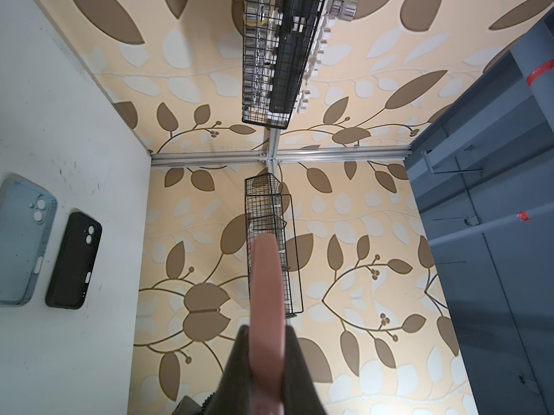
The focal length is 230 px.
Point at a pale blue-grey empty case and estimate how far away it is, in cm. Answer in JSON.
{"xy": [10, 244], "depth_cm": 30.0}
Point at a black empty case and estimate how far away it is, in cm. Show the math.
Position in the image: (73, 260)
Opposite edges: (57, 256), (93, 267)
Size in pixels = sqrt((93 - 57)**2 + (267 - 256)**2) = 38 px
Physical size ~ 6.9 cm
Distance = focal length * physical size / size in pixels = 230 * 6.9 / 38 = 41.8 cm
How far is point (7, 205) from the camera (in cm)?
29.9
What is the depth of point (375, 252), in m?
0.779
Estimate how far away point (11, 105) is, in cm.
31.2
